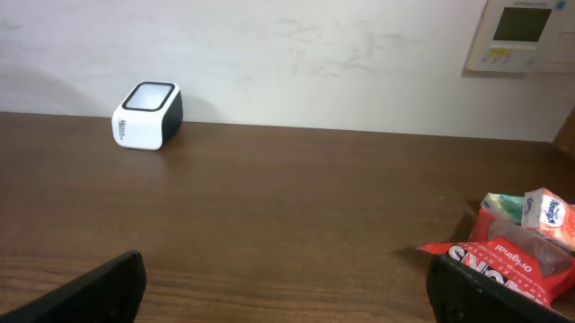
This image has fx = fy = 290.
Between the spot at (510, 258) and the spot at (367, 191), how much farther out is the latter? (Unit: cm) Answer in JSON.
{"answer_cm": 17.5}
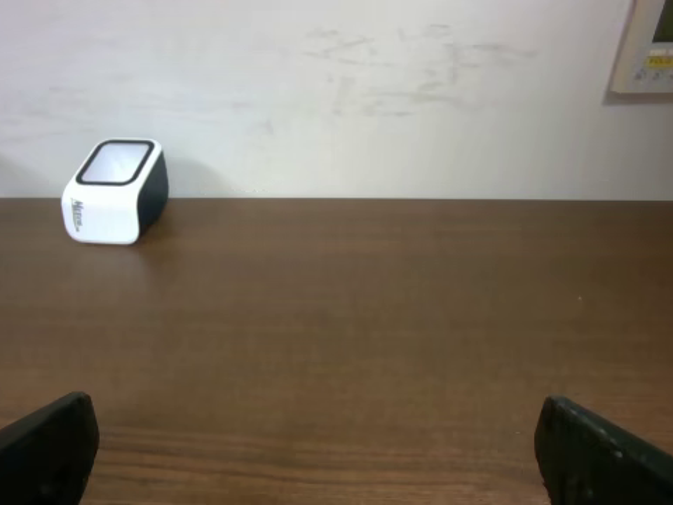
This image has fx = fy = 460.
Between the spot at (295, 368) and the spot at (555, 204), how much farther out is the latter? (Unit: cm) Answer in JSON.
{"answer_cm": 27.7}
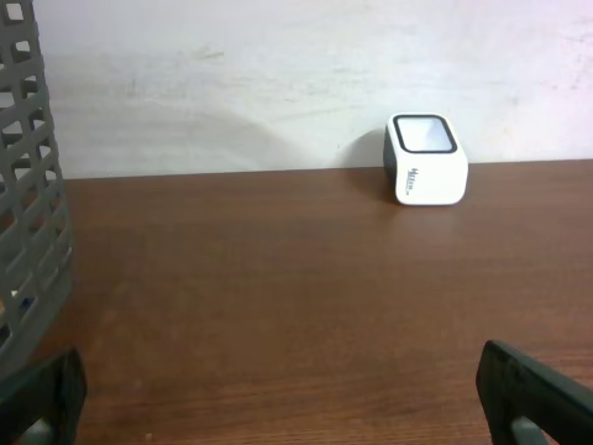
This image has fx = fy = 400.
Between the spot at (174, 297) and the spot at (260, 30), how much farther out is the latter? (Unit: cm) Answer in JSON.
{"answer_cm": 16.2}
